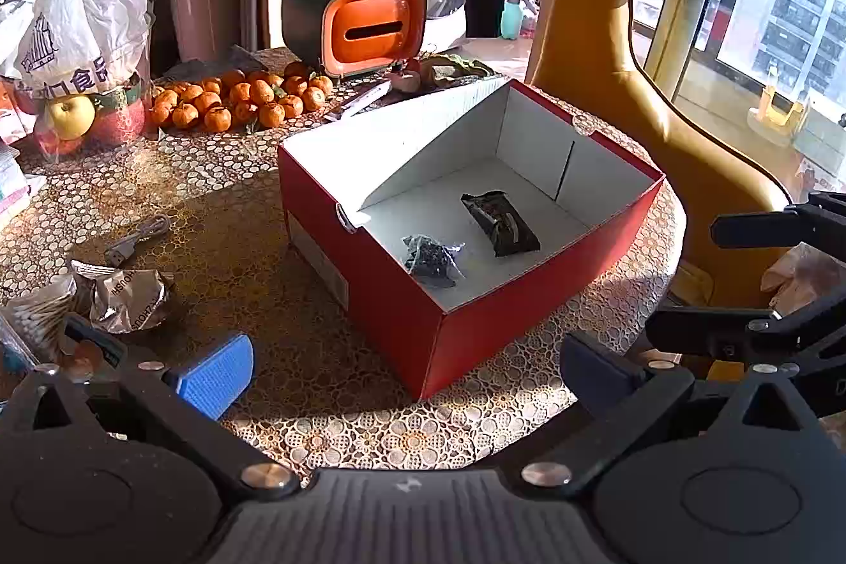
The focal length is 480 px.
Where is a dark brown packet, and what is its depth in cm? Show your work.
Pixel: (500, 223)
Opposite edges: (482, 194), (520, 253)
Apparent size = √((520 - 482)² + (253 - 194)²) = 70 px
Physical size ≈ 6.9 cm
Depth = focal length × physical size / apparent size = 480 × 6.9 / 70 = 47.3 cm
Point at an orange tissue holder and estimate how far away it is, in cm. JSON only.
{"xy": [368, 32], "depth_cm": 66.4}
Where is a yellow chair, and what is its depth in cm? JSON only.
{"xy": [604, 19], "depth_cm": 76.4}
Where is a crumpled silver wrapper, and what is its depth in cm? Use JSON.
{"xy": [131, 297], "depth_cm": 32.8}
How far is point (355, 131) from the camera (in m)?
0.421
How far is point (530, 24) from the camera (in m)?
2.518
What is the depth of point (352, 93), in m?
0.682
